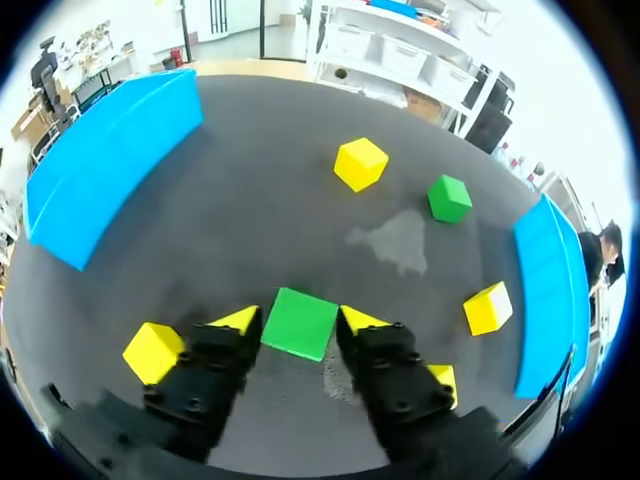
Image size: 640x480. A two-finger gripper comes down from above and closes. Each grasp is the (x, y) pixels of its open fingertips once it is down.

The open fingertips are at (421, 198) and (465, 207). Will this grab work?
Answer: Yes

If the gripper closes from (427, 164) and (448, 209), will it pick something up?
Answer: No

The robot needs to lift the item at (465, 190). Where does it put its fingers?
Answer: [[422, 180], [467, 228]]

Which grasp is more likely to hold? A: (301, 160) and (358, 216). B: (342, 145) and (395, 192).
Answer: B

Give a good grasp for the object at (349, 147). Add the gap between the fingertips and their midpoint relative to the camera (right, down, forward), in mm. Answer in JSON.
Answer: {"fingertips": [[317, 151], [400, 192]], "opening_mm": 81, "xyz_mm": [44, -54, 172]}

